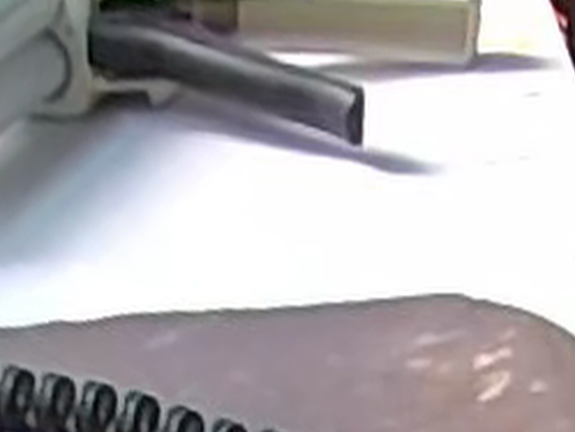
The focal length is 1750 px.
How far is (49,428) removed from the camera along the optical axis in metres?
0.353

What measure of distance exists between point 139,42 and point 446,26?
3.90 inches

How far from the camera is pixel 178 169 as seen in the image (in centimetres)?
54.4

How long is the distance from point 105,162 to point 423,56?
109mm

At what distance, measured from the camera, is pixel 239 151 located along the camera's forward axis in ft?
1.733

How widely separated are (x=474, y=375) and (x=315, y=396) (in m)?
0.034

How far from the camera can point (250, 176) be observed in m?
0.526

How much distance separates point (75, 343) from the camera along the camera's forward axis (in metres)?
0.408

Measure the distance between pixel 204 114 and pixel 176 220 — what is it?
0.037 meters

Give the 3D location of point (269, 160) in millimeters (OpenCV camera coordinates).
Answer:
(-6, -16, 519)

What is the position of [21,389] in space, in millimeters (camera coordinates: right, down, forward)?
(-55, 36, 361)

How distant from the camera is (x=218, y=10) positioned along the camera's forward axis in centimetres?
58.2

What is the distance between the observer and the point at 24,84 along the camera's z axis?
556 mm

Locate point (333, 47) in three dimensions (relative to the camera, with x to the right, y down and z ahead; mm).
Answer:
(15, -55, 571)

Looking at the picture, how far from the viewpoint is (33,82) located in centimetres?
55.5

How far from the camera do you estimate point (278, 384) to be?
1.215 ft
